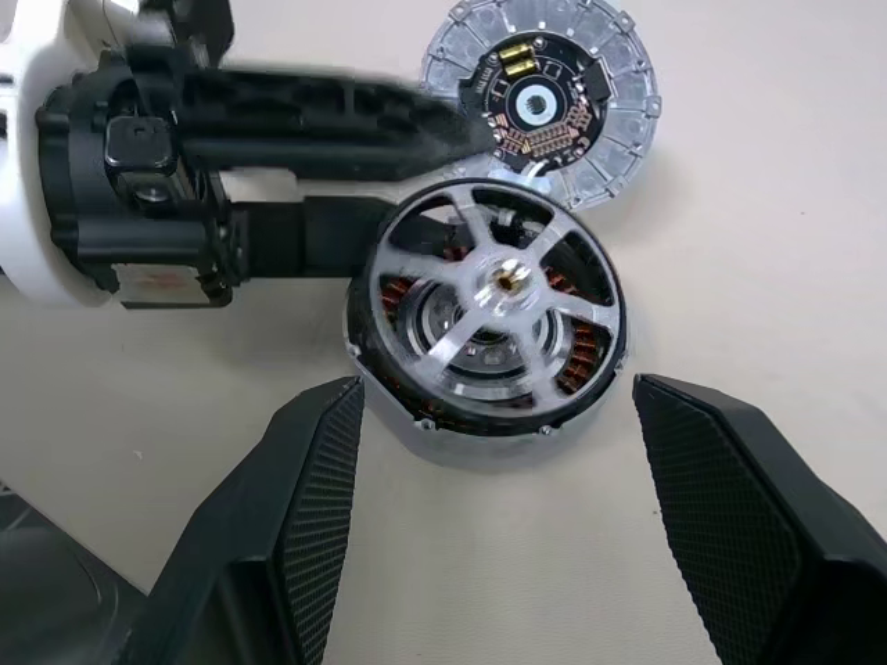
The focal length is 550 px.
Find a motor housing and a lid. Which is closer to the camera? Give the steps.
Motor housing: pixel (484, 324), depth ≈ 14.8 cm
Lid: pixel (543, 100), depth ≈ 20.4 cm
Depths: 14.8 < 20.4
Closer to the camera: motor housing
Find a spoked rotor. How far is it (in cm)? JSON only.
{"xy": [502, 286], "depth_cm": 14.9}
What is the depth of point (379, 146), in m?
0.119
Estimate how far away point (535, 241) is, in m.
0.159
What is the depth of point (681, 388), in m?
0.092
